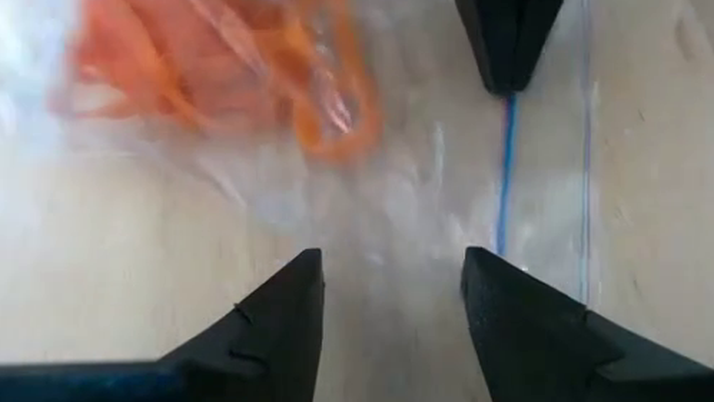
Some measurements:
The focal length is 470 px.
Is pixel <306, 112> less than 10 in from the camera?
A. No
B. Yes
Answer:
B
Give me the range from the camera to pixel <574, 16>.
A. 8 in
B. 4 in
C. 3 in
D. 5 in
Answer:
D
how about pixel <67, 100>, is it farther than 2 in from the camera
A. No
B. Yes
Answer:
B
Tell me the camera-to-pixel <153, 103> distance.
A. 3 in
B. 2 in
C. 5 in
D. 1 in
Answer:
C
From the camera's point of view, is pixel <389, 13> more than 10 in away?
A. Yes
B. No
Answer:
B
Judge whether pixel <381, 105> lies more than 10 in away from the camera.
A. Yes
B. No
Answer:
B
